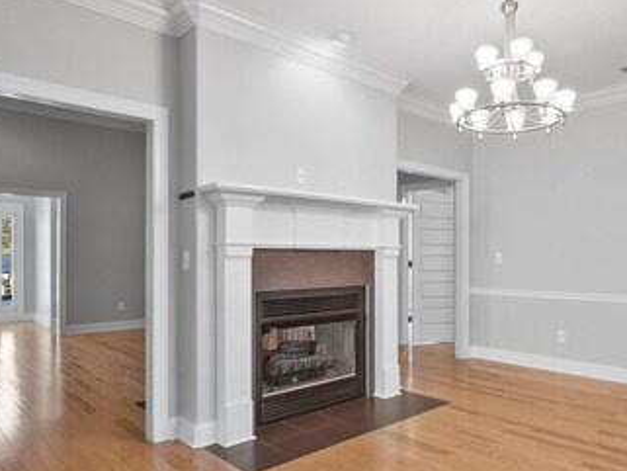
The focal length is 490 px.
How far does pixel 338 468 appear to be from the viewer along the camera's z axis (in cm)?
274

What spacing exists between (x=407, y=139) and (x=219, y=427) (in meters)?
3.24

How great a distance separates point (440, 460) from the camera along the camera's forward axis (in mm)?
2737

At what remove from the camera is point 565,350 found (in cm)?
457

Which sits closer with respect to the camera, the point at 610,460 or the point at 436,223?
the point at 610,460

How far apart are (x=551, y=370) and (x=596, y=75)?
290cm

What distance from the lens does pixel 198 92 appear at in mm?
3330

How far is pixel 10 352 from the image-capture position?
658cm

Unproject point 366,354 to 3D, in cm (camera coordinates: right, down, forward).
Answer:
(48, 103, 411)

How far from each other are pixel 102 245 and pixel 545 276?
6601 millimetres

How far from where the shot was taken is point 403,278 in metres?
6.58

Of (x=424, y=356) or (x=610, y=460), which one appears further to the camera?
(x=424, y=356)

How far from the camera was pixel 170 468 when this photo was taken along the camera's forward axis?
9.54 feet

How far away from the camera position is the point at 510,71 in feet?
8.16

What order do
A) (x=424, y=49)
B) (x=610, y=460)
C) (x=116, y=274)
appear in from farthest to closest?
(x=116, y=274) → (x=424, y=49) → (x=610, y=460)

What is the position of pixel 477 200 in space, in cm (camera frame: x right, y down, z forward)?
(194, -40, 544)

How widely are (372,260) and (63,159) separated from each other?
5499 mm

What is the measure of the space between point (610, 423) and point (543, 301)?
5.87 ft

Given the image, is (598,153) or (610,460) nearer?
(610,460)

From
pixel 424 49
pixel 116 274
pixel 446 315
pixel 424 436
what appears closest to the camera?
pixel 424 436

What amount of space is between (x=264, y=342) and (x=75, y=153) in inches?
217

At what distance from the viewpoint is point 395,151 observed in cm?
445

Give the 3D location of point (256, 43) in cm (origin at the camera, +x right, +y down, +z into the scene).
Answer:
(-35, -134, 360)
